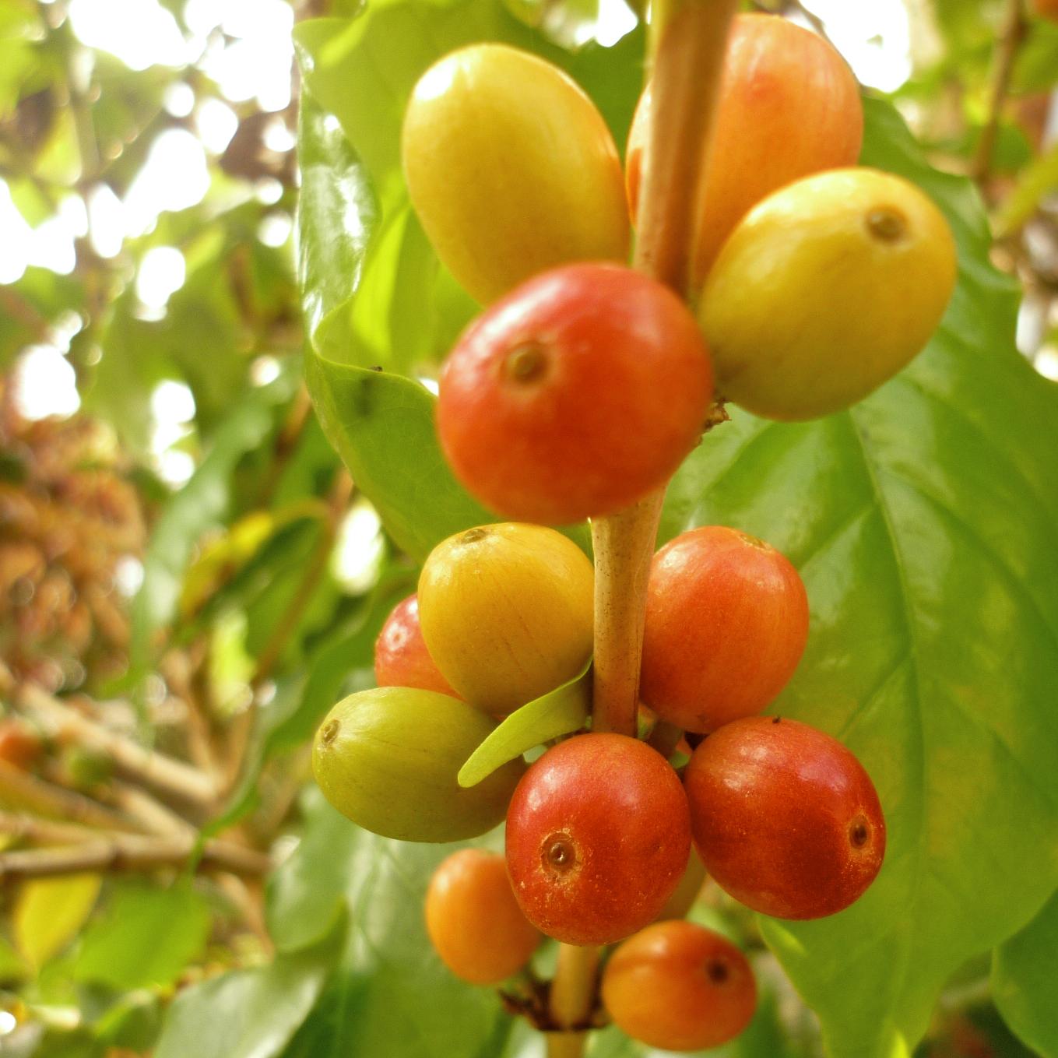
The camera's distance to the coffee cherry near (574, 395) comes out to 3 inches.
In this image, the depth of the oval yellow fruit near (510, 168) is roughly 3 inches.
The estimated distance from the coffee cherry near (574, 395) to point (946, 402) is 3 inches.
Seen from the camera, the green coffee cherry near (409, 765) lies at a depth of 4 inches.
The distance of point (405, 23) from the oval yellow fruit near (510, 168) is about 2 inches.
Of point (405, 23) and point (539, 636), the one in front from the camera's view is point (539, 636).
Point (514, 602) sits 4 inches from the camera.
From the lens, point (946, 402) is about 6 inches away.
